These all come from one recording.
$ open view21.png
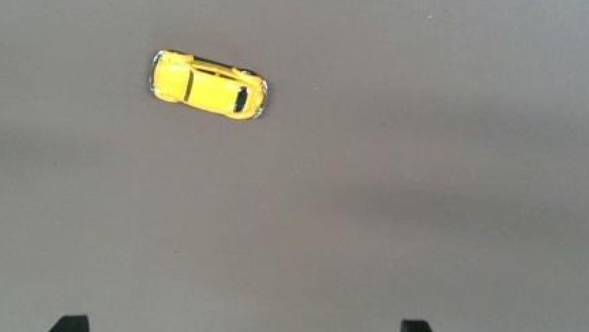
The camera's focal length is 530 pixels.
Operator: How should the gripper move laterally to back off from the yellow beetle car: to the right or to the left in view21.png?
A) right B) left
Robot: A) right
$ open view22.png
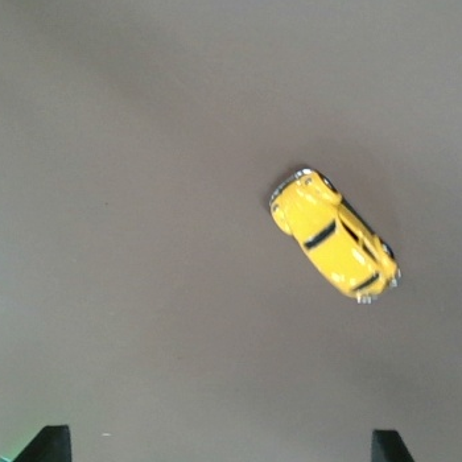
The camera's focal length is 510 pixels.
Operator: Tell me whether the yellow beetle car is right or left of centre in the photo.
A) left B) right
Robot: B) right
